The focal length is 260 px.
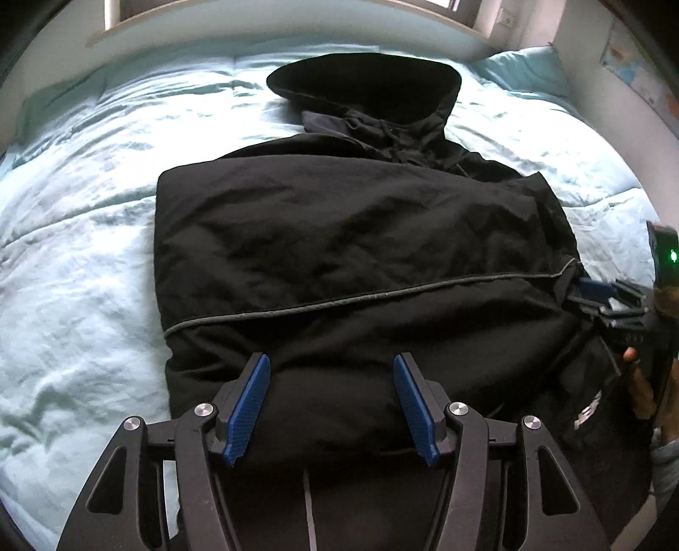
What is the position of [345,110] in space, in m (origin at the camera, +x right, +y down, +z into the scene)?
(0.012, -0.214, 0.261)

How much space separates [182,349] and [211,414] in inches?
2.50

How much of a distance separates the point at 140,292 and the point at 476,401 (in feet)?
0.761

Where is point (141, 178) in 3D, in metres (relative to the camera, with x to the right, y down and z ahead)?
(-0.201, -0.115, 0.199)

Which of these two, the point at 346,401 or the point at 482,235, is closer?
the point at 346,401

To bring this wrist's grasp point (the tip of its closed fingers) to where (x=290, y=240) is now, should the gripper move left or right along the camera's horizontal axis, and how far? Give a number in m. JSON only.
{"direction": "left", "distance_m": 0.024}

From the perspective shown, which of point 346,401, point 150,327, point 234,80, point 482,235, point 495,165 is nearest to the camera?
point 346,401

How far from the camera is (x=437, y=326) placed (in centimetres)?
13.9

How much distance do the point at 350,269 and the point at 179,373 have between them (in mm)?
109

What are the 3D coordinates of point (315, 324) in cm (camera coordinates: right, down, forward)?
(-1.0, 1.8, 13.0)

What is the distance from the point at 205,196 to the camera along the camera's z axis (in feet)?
0.478

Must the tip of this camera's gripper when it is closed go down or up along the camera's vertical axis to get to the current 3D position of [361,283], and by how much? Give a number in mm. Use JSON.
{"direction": "up", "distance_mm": 38}

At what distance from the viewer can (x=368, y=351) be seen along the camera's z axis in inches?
5.00

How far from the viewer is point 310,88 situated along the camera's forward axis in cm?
27.1

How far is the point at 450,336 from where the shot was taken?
0.464ft

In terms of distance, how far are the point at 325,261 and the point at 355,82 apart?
11.49 inches

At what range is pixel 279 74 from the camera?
259 mm

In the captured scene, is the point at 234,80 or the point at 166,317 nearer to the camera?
the point at 166,317

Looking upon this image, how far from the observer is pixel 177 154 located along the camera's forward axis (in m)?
0.224

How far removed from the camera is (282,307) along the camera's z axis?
130mm

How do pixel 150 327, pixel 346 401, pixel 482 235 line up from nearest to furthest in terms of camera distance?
pixel 346 401 < pixel 150 327 < pixel 482 235

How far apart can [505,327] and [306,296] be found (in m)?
0.133

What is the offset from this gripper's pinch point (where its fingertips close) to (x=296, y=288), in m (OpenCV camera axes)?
(-0.020, -0.035, 0.005)

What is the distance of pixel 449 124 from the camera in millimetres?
380

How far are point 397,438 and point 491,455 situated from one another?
5.7 cm

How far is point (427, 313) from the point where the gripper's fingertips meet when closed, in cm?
5.5

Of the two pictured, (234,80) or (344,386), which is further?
(234,80)
